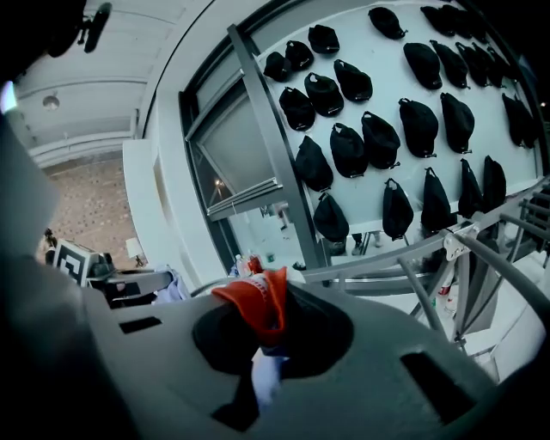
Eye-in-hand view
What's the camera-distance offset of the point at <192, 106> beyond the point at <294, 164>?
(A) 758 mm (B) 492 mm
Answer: B
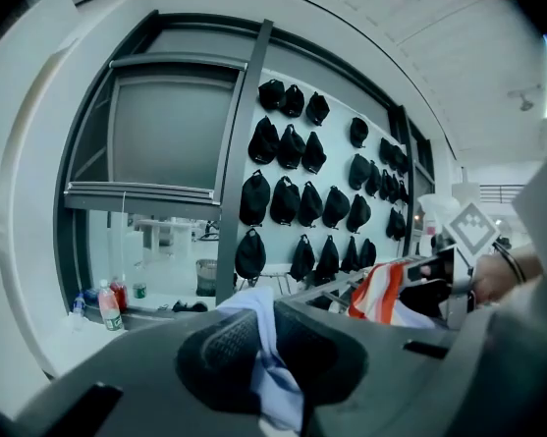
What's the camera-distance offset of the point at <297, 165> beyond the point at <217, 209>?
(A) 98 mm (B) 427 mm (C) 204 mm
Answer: C
